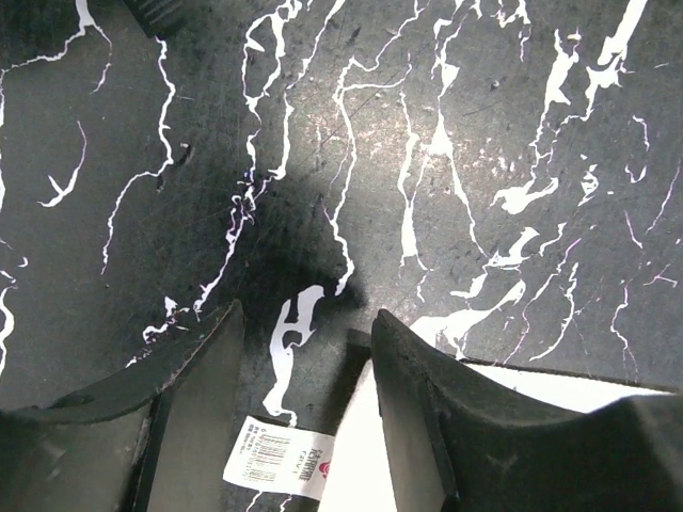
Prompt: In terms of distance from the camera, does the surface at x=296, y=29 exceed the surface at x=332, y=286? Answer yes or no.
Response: No.

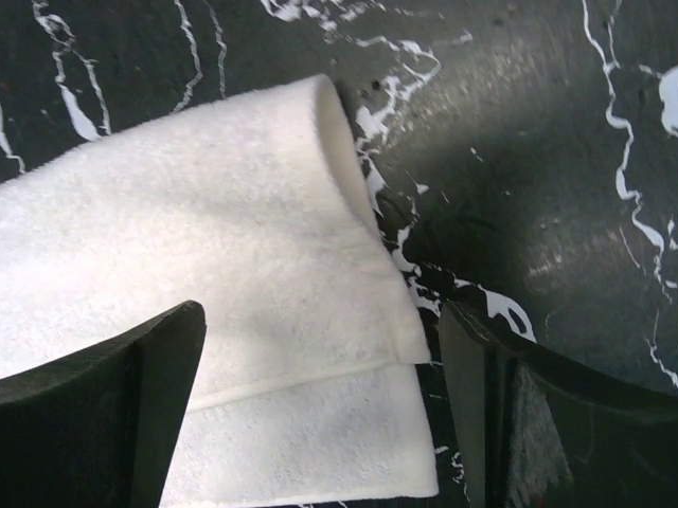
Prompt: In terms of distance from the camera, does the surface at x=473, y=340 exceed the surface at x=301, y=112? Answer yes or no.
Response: No.

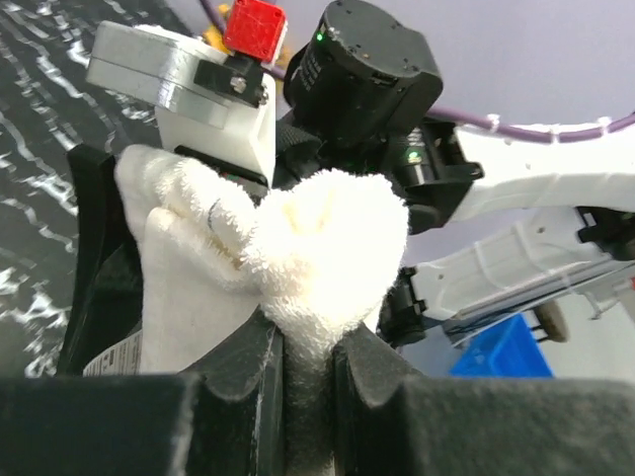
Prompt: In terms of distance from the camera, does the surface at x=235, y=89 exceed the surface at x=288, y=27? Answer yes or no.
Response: No.

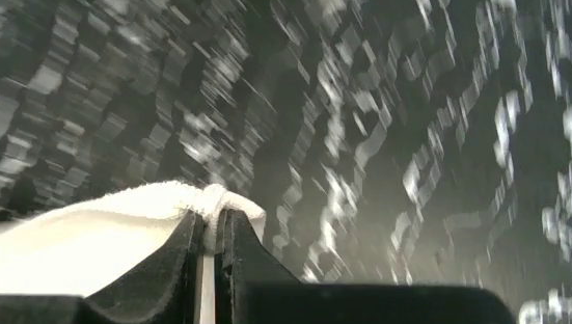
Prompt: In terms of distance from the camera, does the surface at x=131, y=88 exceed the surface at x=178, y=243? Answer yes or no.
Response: Yes.

